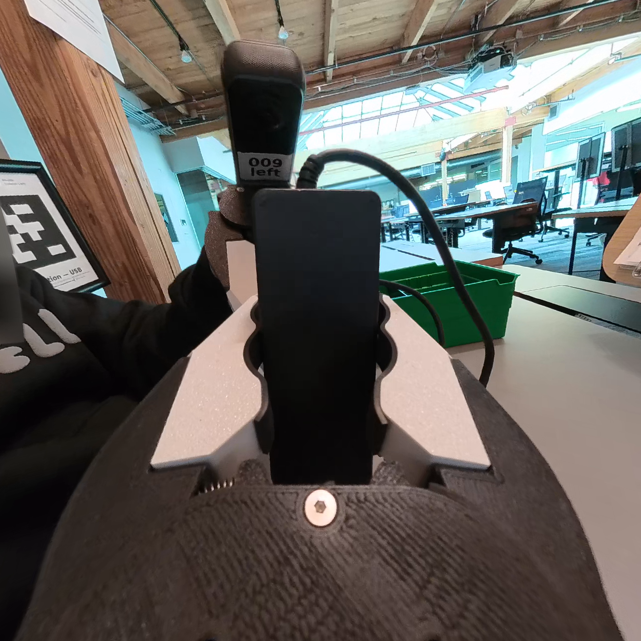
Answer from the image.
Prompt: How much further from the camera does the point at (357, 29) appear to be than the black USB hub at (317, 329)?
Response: about 369.7 centimetres

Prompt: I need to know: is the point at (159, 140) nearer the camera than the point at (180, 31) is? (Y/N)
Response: N

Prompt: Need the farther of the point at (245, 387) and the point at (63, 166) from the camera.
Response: the point at (63, 166)

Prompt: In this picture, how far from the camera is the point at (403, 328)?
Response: about 10.5 centimetres

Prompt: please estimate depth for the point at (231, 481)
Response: about 6.7 centimetres

